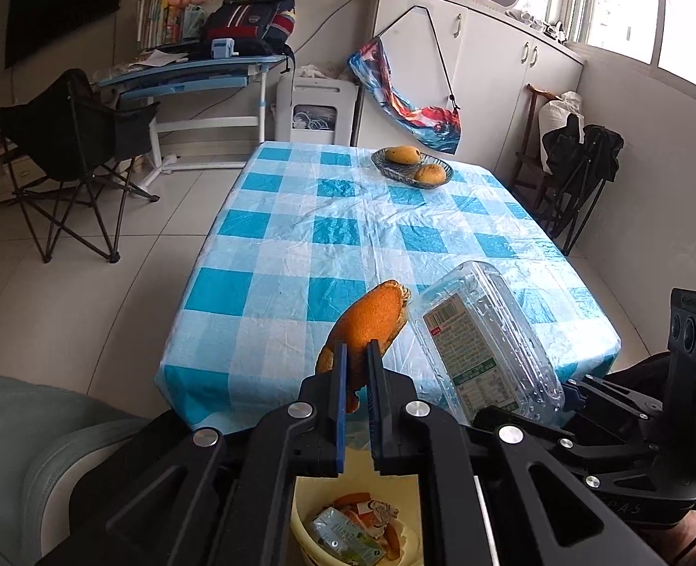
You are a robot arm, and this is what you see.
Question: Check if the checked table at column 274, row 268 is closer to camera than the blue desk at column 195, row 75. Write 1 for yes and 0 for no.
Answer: 1

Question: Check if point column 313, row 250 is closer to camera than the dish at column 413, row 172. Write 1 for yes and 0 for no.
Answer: 1

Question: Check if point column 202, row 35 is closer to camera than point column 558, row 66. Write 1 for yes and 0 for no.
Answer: 1

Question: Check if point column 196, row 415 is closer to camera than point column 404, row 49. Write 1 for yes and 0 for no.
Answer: 1

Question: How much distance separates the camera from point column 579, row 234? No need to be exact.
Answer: 1140 mm

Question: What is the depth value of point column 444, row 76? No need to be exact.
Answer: 1111 mm

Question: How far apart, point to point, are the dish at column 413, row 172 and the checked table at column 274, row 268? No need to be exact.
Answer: 346 mm

